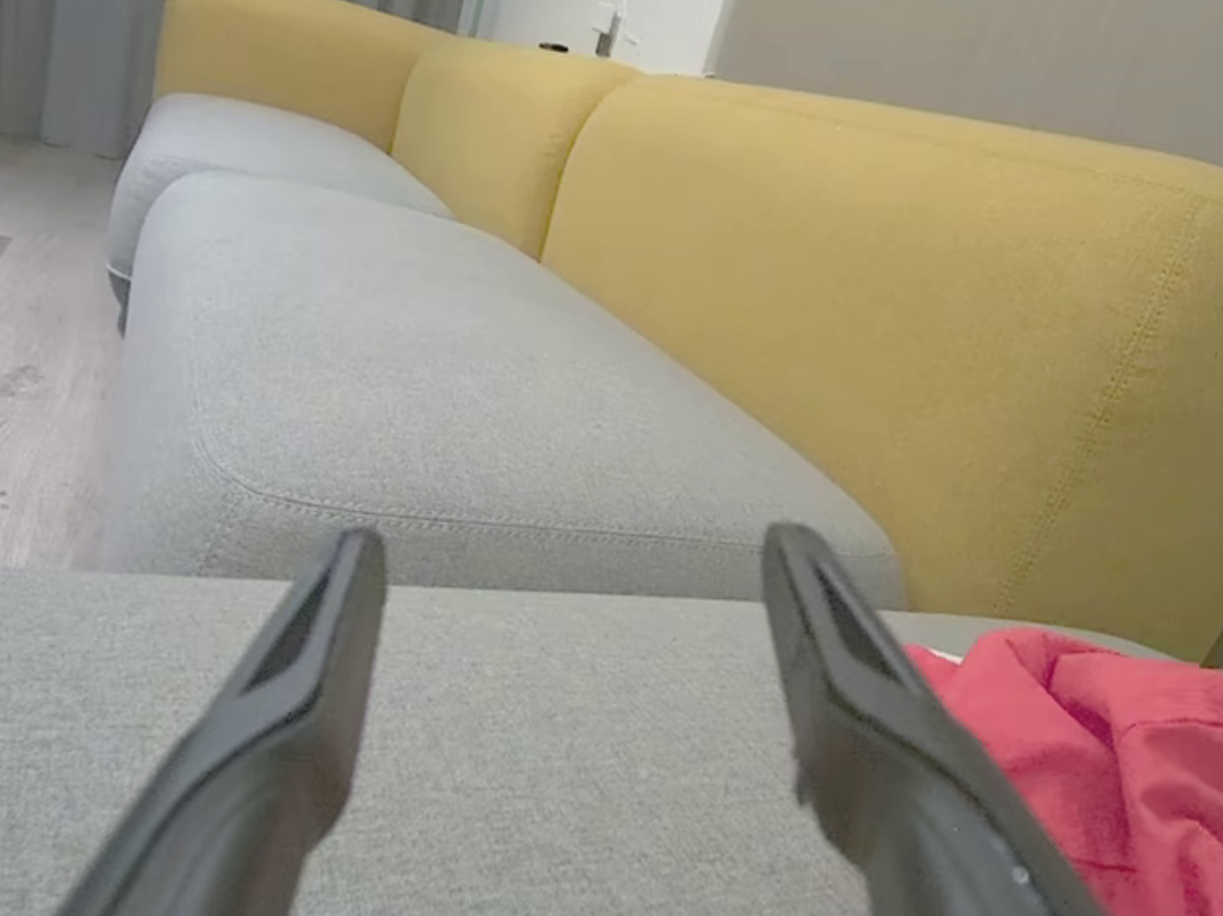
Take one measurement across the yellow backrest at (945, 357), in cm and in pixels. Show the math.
Physical size ≈ 41.9 cm
Edges: (906, 573), (988, 125)
Apparent size = √((988 - 906)² + (573 - 125)²) = 455 px
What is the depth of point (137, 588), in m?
0.351
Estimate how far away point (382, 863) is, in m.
0.247
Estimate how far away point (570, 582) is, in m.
0.626
